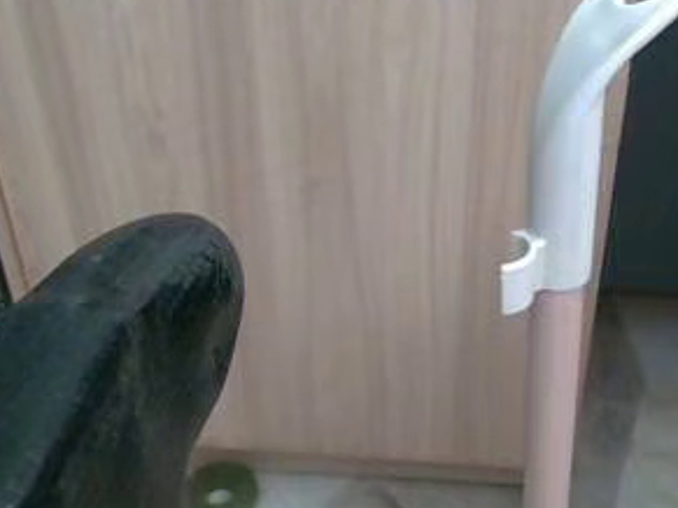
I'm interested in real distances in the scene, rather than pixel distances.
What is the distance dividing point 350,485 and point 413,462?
0.115 m

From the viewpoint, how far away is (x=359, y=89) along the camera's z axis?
79.6cm

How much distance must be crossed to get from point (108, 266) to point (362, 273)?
0.819m

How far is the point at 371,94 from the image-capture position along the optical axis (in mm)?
797

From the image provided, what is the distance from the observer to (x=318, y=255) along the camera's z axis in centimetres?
89.6

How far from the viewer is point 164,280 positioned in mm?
83

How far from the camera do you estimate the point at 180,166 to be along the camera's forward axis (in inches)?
34.06

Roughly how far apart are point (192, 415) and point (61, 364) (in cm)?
2.2

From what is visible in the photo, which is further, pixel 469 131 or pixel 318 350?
pixel 318 350

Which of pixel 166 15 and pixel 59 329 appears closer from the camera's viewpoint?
pixel 59 329

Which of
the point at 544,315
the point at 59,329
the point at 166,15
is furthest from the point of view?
the point at 166,15

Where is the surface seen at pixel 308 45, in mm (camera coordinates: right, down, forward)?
(-24, -171, 782)

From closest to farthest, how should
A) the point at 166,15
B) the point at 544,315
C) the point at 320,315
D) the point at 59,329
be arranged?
1. the point at 59,329
2. the point at 544,315
3. the point at 166,15
4. the point at 320,315

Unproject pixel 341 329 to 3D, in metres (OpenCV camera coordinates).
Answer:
(0.003, 0.075, 0.942)

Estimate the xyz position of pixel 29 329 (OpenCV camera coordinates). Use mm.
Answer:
(-23, 6, 73)

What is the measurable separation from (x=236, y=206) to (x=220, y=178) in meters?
0.031

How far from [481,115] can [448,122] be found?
2.8 cm

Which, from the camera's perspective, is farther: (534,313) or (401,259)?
(401,259)

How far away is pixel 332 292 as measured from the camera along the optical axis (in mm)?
918

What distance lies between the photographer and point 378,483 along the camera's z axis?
3.659 feet

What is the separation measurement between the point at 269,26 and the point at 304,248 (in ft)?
0.704

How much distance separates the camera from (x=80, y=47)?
0.815 metres

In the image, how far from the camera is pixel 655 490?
108.6 cm
